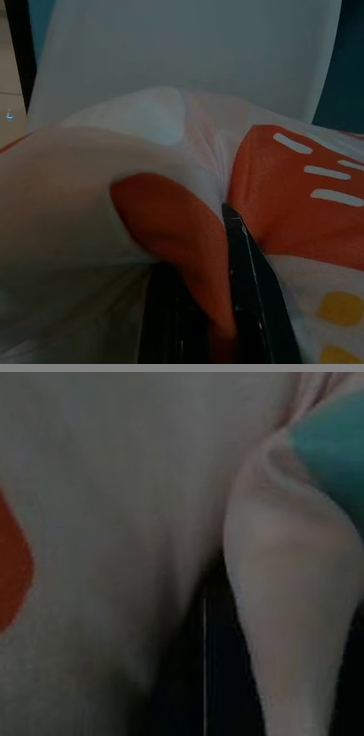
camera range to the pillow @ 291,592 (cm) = 7.1
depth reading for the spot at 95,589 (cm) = 7.8
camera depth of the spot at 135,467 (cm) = 8.8
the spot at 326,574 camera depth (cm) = 7.3
